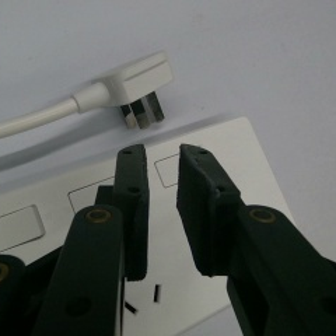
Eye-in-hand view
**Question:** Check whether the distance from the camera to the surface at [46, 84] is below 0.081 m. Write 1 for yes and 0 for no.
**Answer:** 0

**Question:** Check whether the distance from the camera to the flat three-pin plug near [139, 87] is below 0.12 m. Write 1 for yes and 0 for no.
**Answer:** 0

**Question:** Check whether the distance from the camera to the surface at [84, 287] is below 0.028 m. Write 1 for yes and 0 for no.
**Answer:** 0

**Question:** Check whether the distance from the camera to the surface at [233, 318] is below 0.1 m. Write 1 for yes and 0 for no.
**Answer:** 0

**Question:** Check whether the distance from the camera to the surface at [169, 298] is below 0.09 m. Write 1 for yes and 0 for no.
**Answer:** 0

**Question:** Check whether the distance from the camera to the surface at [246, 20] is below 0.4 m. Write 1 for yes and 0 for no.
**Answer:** 1

